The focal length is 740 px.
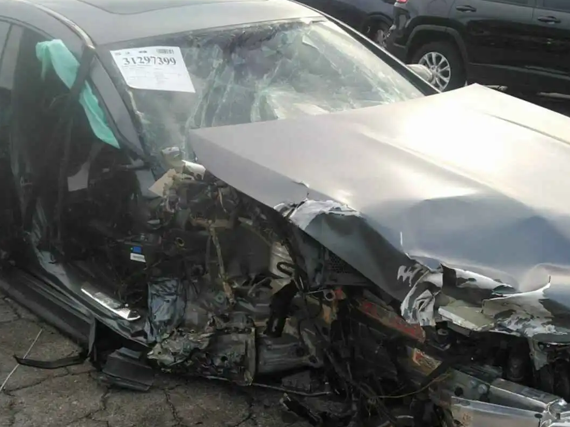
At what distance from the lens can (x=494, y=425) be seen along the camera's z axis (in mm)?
2264

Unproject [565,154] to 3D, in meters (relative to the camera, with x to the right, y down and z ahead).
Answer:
(1.17, -0.24, 3.04)

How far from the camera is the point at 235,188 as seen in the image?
2659mm

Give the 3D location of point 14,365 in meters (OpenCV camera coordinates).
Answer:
(-1.25, 0.70, 3.41)

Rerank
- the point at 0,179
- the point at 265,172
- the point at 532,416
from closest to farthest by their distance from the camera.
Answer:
the point at 532,416 < the point at 265,172 < the point at 0,179

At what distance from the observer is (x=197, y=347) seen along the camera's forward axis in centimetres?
298

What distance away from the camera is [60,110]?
3297 mm

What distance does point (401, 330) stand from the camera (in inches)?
99.7

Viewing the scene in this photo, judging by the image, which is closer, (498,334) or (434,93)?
(498,334)

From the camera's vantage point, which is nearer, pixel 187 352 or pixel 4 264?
pixel 187 352

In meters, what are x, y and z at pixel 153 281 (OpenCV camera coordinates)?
(-0.55, 0.29, 3.07)

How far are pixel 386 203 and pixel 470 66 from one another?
6.67 m

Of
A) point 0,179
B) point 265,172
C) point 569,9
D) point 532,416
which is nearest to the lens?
point 532,416

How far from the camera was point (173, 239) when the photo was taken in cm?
295

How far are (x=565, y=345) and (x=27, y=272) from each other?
2.55 m

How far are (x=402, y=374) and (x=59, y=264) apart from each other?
5.72 feet

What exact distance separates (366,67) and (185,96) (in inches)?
45.8

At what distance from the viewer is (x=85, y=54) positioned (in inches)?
129

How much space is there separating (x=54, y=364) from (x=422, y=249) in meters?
1.87

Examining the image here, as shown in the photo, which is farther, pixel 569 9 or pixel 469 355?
pixel 569 9

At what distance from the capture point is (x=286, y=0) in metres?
4.30

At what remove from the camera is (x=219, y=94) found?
3344mm

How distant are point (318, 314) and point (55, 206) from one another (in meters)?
1.37
